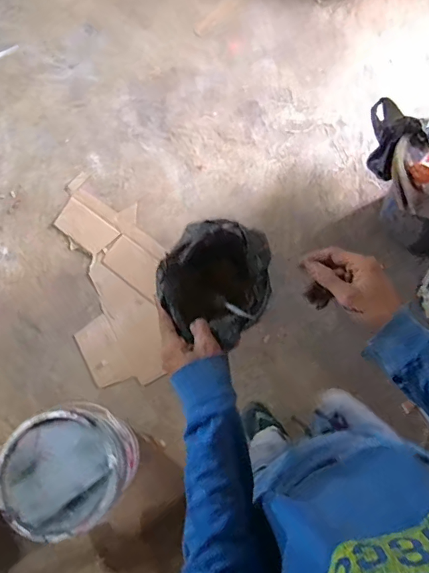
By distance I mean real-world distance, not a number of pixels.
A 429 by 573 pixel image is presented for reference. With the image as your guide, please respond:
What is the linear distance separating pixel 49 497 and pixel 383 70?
199.4cm

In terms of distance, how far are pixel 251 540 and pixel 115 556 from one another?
120.4 cm

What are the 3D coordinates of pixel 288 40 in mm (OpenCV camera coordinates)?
(315, -1046, 1833)

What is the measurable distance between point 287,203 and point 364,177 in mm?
323

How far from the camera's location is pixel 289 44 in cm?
182.8

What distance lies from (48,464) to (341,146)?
4.961 feet

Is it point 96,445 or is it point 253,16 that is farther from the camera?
point 253,16

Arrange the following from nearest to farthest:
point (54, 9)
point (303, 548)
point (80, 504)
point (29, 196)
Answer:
point (303, 548)
point (80, 504)
point (29, 196)
point (54, 9)

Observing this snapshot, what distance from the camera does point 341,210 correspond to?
1613 mm

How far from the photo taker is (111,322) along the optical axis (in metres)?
1.545

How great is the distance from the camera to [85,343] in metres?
1.523

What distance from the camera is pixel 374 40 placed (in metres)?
1.860

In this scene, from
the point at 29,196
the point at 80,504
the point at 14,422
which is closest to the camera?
the point at 80,504

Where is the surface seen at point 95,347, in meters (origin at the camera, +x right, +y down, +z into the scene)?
(-0.420, 0.214, 1.521)

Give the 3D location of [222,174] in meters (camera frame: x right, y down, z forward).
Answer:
(0.032, -0.436, 1.682)

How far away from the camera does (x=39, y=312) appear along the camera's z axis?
5.178ft

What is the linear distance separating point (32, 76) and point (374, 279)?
1834 mm

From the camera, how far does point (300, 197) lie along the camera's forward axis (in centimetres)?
164.7

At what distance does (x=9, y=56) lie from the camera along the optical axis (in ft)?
5.869

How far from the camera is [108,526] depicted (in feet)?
4.592

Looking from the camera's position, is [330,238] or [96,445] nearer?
[96,445]

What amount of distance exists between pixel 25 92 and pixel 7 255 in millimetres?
700
